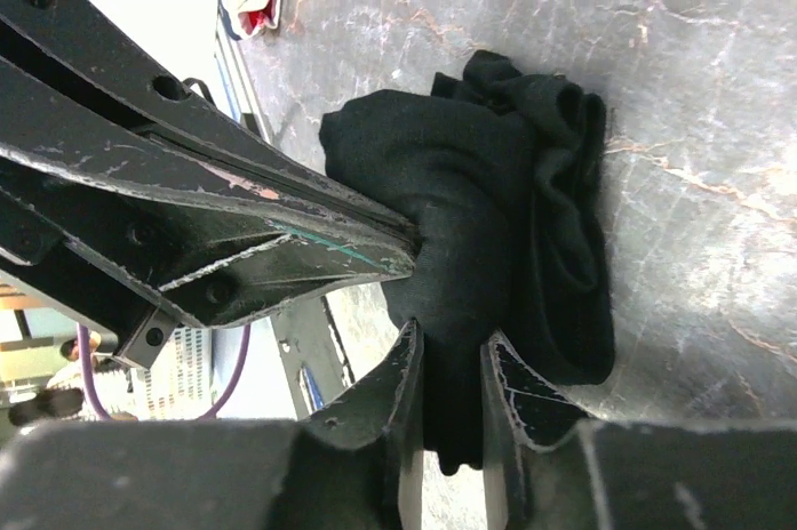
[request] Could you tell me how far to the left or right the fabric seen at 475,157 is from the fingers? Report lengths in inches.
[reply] right 0.2
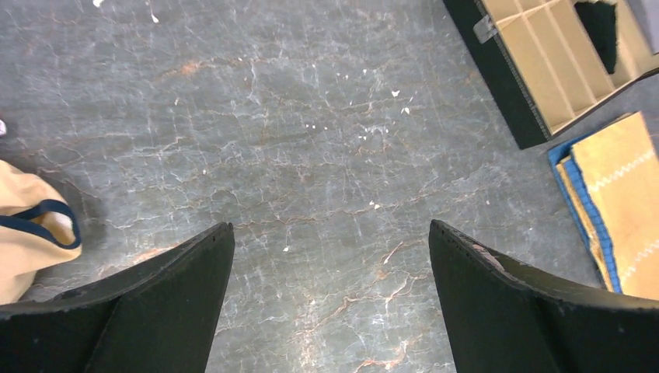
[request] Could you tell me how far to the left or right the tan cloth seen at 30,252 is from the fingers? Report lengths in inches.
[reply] left 8.1
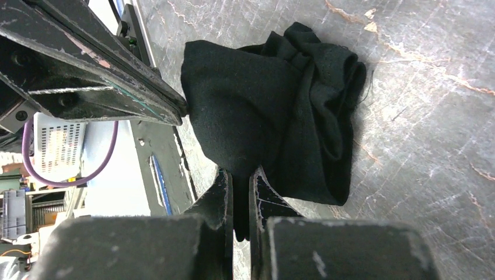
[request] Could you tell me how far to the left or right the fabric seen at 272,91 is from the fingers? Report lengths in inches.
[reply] right 0.6
